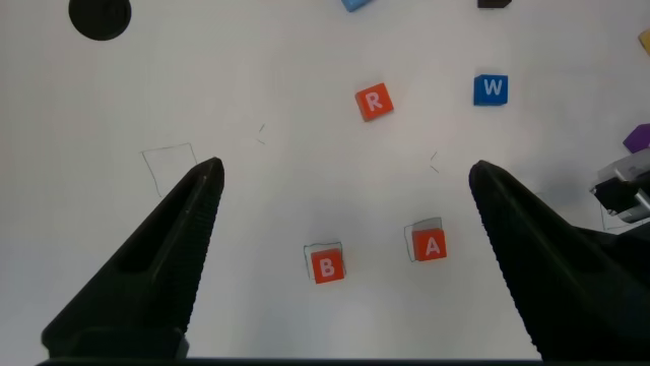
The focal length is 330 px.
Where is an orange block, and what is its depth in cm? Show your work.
Pixel: (373, 98)
Edges: (360, 107), (388, 96)
Size in the image = √((388 - 360)² + (107 - 96)²) = 30 px
True size ≈ 3.1 cm
Distance from the camera = focal length · true size / size in the image = 330 · 3.1 / 30 = 34.1 cm
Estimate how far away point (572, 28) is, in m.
0.36
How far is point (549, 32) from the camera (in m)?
0.36
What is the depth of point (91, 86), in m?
0.33
